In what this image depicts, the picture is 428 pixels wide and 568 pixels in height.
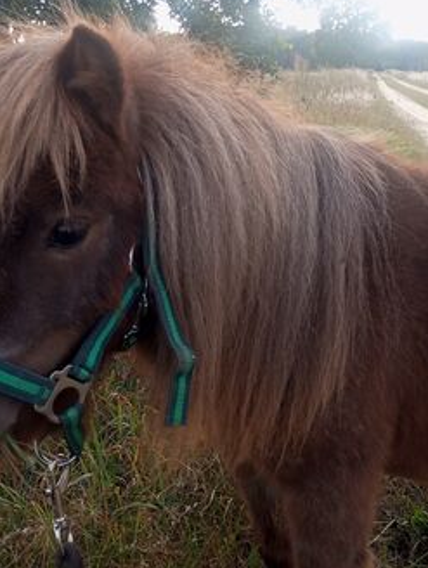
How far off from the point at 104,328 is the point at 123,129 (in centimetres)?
43

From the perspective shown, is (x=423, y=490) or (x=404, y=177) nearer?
(x=404, y=177)

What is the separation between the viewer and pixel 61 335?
150cm

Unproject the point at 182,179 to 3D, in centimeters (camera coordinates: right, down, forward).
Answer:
(-7, -23, 166)

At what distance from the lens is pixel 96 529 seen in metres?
2.26

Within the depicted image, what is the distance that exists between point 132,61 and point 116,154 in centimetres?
36

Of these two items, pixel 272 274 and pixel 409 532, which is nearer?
pixel 272 274

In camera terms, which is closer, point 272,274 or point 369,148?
point 272,274

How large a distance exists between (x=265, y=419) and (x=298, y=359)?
175 mm

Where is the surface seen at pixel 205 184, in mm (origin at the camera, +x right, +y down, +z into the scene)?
(-22, -224, 1682)

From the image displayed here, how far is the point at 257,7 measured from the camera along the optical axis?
8633 mm

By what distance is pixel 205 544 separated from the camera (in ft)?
7.84

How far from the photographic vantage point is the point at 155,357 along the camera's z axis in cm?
180

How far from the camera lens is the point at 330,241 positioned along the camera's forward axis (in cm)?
188

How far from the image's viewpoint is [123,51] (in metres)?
1.85

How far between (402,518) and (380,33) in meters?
9.63

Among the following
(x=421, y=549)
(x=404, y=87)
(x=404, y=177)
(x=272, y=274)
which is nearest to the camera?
(x=272, y=274)

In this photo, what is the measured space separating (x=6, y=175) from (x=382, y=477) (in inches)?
50.9

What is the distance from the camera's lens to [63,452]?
265 centimetres

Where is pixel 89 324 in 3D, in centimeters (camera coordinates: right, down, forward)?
(-27, 9, 154)

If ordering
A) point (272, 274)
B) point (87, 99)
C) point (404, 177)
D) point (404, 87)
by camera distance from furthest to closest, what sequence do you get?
1. point (404, 87)
2. point (404, 177)
3. point (272, 274)
4. point (87, 99)

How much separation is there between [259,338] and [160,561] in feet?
2.97

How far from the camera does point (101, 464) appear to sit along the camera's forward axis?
2475mm
